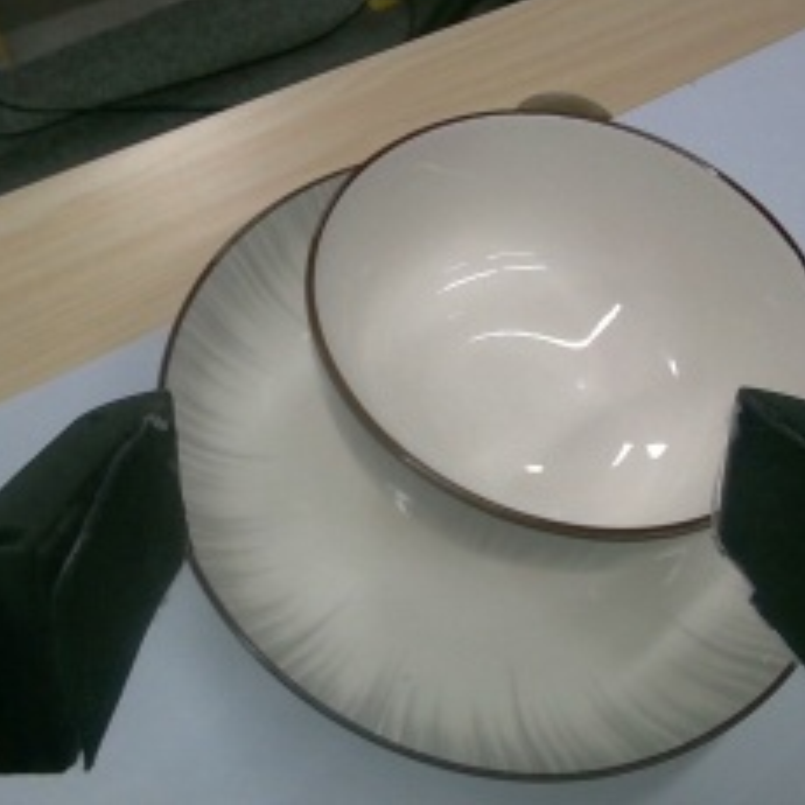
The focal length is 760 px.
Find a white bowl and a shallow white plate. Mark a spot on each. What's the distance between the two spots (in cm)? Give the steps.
White bowl: pixel (516, 229), depth ≈ 20.6 cm
Shallow white plate: pixel (523, 652), depth ≈ 19.1 cm
Offset in the image plane ≈ 11.0 cm
Depth offset = 20.6 - 19.1 = 1.5 cm
Straight-line distance = √(offset in the image plane² + depth offset²) = √(11.0² + 1.5²) = 11.1 cm
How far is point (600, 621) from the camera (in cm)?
19.7
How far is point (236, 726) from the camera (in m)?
0.184
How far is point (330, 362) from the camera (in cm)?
15.0
